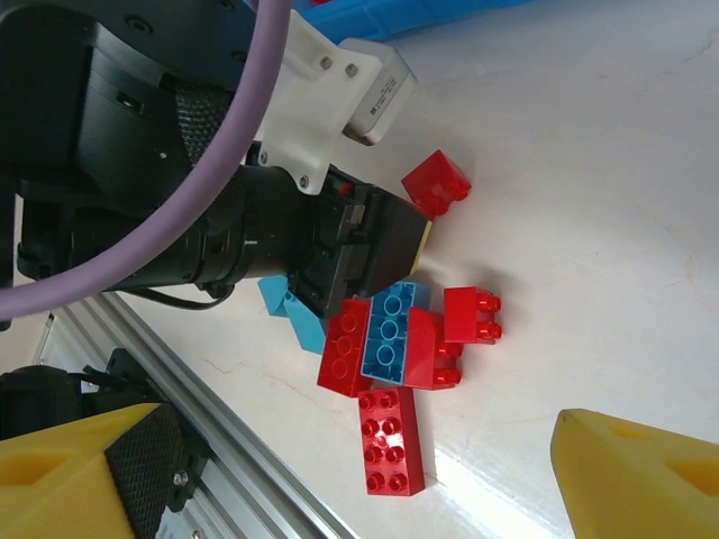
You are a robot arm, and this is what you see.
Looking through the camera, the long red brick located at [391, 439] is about 27.3 cm away.
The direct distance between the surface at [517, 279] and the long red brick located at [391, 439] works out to 12.5 cm.
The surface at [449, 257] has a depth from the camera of 29.1 cm.
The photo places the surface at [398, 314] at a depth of 28.2 cm.
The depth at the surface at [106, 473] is 6.9 cm.
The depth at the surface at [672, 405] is 21.0 cm.
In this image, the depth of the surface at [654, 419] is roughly 21.3 cm.
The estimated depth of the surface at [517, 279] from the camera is 26.3 cm.
